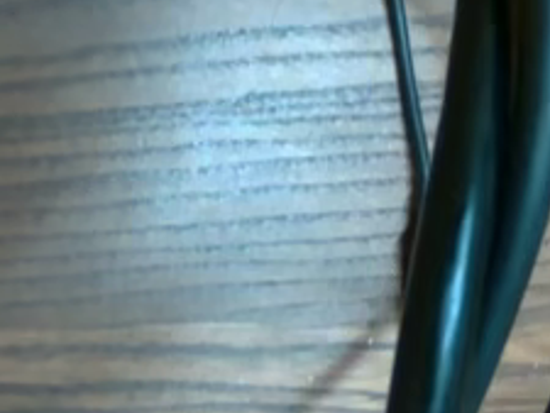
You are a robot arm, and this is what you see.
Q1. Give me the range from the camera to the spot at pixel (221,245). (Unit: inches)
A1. 8.3in

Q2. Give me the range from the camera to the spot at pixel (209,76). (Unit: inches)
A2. 8.2in

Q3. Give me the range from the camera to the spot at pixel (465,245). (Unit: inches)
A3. 2.7in

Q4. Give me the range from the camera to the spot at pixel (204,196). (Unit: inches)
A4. 8.3in

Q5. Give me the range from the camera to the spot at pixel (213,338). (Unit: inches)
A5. 8.4in

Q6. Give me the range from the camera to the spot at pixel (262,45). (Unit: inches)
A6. 8.3in

